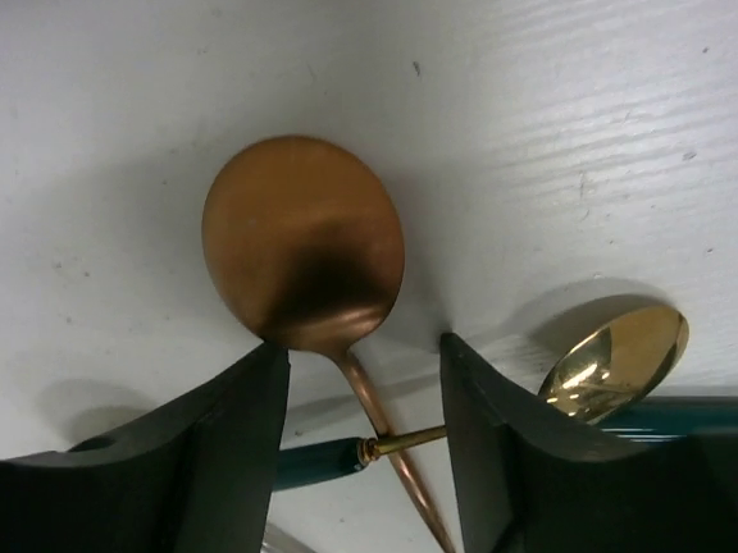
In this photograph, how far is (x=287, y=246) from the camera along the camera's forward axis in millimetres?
115

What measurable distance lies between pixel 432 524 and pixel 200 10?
0.198m

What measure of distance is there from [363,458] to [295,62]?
0.117 meters

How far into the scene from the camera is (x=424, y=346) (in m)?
0.151

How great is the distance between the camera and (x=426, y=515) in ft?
0.665

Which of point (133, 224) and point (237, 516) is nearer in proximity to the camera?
point (237, 516)

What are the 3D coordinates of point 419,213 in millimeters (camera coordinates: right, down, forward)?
(12, -15, 123)

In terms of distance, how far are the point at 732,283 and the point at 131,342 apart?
17.3 centimetres

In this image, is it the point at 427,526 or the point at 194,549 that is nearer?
the point at 194,549

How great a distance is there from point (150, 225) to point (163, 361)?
51mm

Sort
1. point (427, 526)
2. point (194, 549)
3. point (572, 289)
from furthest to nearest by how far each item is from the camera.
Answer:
point (427, 526) → point (572, 289) → point (194, 549)

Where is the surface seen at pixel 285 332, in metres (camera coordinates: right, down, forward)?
(-0.020, 0.014, 0.124)

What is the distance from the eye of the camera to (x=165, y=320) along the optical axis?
15.1 centimetres

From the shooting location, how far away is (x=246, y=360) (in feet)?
0.396

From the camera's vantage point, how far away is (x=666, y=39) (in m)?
0.097

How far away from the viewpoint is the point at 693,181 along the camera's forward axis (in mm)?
114

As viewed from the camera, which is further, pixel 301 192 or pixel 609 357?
pixel 609 357

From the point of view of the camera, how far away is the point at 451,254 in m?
0.130

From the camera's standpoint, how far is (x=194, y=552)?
7.3 cm

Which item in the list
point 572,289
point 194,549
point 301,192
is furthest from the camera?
point 572,289

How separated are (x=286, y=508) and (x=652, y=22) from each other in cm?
20.9

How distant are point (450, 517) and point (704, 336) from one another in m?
0.126

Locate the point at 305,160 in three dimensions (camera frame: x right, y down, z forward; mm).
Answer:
(-14, -26, 113)
